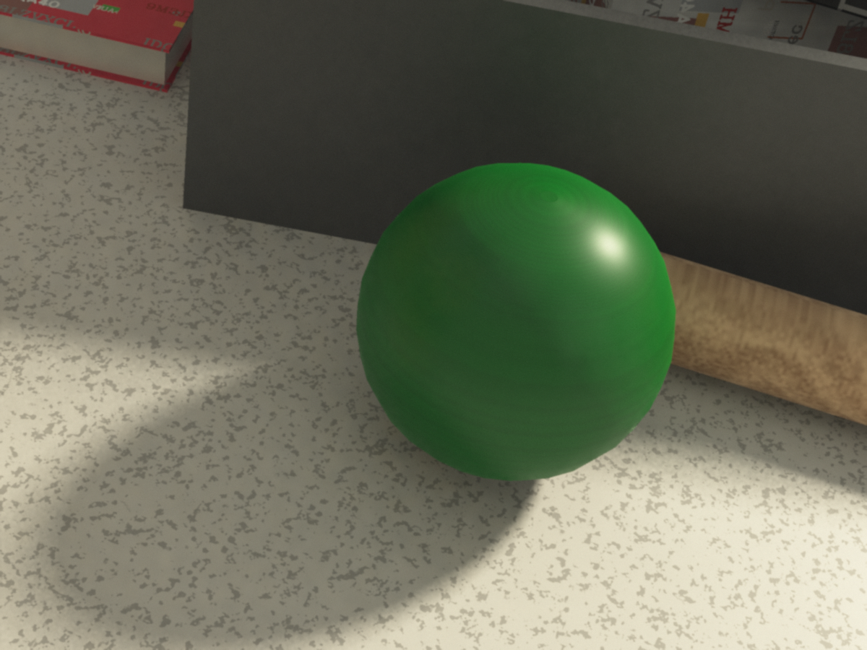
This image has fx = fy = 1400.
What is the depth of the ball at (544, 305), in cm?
28.3
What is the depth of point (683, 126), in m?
0.327
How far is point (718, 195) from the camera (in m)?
0.340
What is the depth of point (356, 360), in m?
0.327
